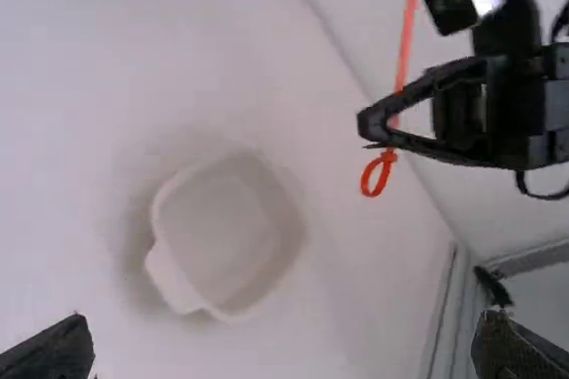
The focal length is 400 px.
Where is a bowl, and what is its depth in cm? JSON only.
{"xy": [225, 233], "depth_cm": 41.9}
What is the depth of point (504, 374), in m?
0.08
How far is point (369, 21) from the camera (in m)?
0.85
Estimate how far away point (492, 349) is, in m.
0.09
